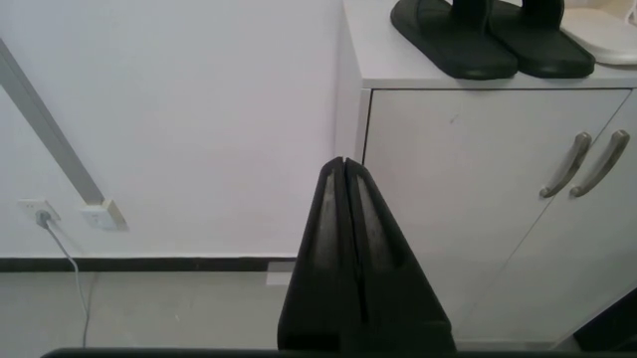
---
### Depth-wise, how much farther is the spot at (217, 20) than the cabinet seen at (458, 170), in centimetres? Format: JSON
{"answer_cm": 15.1}

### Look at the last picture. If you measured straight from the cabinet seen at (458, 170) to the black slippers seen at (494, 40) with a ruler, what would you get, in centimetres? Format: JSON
{"answer_cm": 12.8}

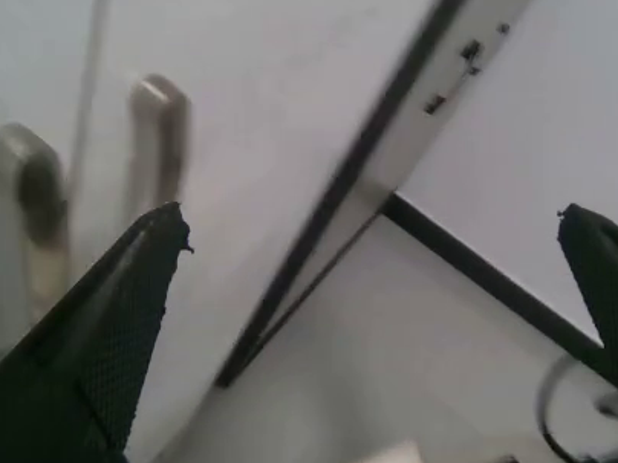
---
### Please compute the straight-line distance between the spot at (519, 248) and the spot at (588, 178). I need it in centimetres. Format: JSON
{"answer_cm": 21.3}

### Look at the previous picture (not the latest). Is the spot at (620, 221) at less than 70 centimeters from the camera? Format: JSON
{"answer": true}

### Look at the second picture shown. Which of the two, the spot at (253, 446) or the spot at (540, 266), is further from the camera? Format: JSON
{"answer": "spot at (540, 266)"}

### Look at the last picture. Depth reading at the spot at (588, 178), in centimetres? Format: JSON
{"answer_cm": 106.7}

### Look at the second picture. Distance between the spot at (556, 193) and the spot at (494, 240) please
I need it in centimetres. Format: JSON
{"answer_cm": 16.4}

